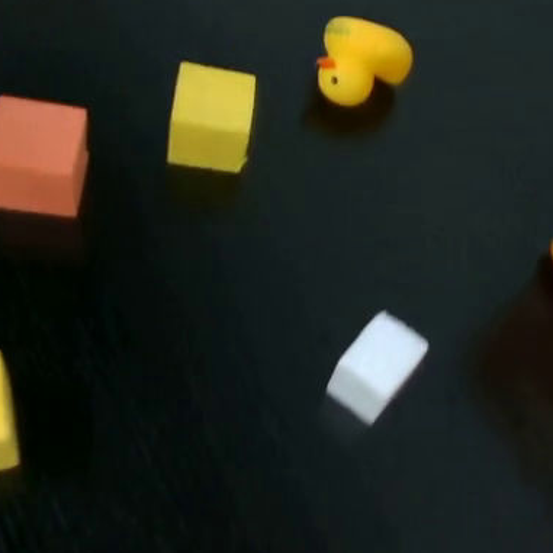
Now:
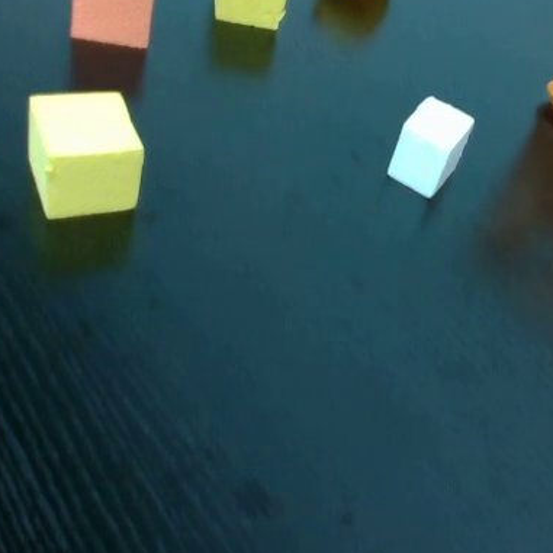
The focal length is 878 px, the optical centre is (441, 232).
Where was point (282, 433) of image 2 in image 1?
out of view
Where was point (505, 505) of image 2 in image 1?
out of view
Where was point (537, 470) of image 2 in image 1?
out of view
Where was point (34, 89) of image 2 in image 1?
out of view
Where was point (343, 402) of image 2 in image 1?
out of view
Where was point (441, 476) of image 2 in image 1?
out of view
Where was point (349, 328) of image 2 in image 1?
out of view
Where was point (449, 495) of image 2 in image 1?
out of view
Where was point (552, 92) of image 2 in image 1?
out of view
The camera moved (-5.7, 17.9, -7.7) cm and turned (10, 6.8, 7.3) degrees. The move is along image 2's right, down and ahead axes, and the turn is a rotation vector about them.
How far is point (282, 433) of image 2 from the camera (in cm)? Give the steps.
Same point in image 1: out of view, so can't triangulate
Estimated depth: about 33.4 cm
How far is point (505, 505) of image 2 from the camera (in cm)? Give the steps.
Same point in image 1: out of view, so can't triangulate
Estimated depth: about 34.8 cm
